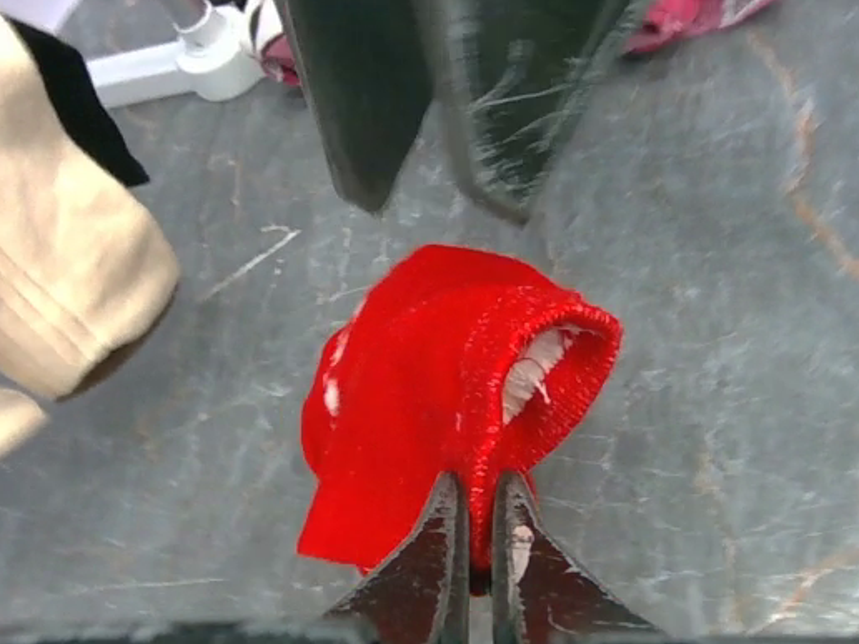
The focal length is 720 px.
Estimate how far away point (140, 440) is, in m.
0.373
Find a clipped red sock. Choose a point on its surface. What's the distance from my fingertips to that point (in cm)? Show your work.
Where the fingertips would meet: at (484, 490), depth ≈ 14.9 cm
Clipped red sock: at (465, 365), depth ≈ 14.2 cm
Forward = object depth − fingertip depth = 14.2 − 14.9 = -0.7 cm
Right of the fingertips ≈ -0.4 cm
Down from the fingertips ≈ -2.5 cm
Distance = √(forward² + right² + down²) = √((-0.7)² + (-0.4)² + (-2.5)²) = 2.6 cm
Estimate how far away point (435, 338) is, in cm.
15.1
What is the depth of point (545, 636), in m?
0.069
